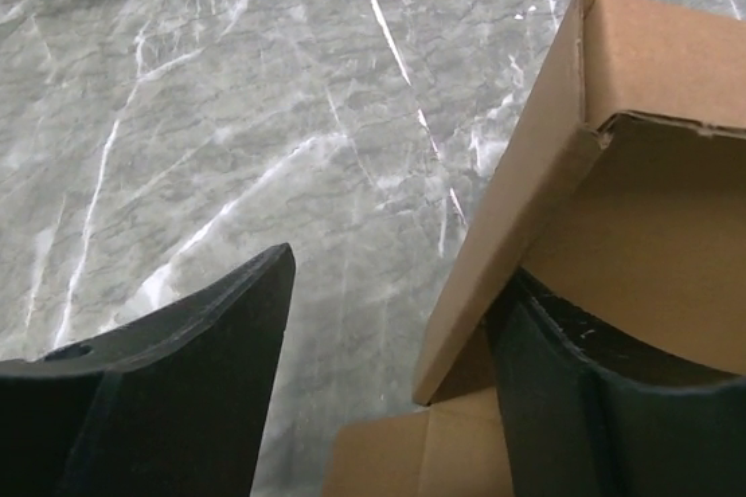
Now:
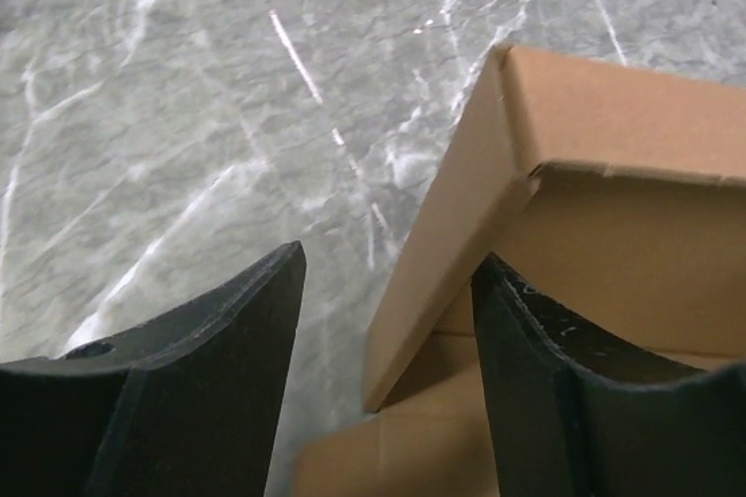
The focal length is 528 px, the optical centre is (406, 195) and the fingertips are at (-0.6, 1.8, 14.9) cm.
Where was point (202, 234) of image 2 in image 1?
[275, 200]
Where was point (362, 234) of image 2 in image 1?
[435, 218]
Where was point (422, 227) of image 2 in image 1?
[485, 207]
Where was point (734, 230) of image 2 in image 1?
out of view
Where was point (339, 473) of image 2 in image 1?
[379, 461]
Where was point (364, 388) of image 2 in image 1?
[416, 379]
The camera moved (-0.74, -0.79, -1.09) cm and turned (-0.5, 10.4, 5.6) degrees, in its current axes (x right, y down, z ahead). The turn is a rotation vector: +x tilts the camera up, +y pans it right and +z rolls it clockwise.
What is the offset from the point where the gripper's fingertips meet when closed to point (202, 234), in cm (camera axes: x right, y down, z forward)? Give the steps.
Match in image 1: (275, 200)
Lens distortion: small
With the camera's turn undone = (275, 200) rotated by (0.5, -10.4, -5.6) degrees = (168, 214)
Disparity in x = 168 - 202 = -34 px
Pixels from centre = 168 - 406 = -238 px
Depth = (focal length × move right - pixels from centre × move ahead) / disparity = (528 × (-0.74) - (-238) × (-1.09)) / (-34) = (-390.72 - 259.42) / (-34) = -650.14 / (-34) = 19.1 cm
Right of the camera = (x - centre x) × depth / focal length = (202 - 406) × 19.1 / 528 = -7.4 cm
Down from the camera = (y - centre y) × depth / focal length = (234 - 195) × 19.1 / 528 = 1.4 cm
From the fingertips = (right, down, depth) - fingertips = (-7.4, 1.4, 19.1) - (-0.6, 1.8, 14.9) = (-6.8, -0.4, 4.2) cm
Between the fingers? no
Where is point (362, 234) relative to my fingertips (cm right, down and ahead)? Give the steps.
Match in image 1: (435, 218)
Lens distortion: small
With the camera's turn undone = (435, 218) rotated by (0.5, -10.4, -5.6) degrees = (341, 215)
Disparity in x = 341 - 362 = -21 px
Pixels from centre = 341 - 406 = -65 px
Depth = (focal length × move right - pixels from centre × move ahead) / disparity = (528 × (-0.74) - (-65) × (-1.09)) / (-21) = (-390.72 - 70.85) / (-21) = -461.57 / (-21) = 22.0 cm
Right of the camera = (x - centre x) × depth / focal length = (362 - 406) × 22.0 / 528 = -1.8 cm
Down from the camera = (y - centre y) × depth / focal length = (234 - 195) × 22.0 / 528 = 1.6 cm
From the fingertips = (right, down, depth) - fingertips = (-1.8, 1.6, 22.0) - (-0.6, 1.8, 14.9) = (-1.2, -0.2, 7.1) cm
Between the fingers? no
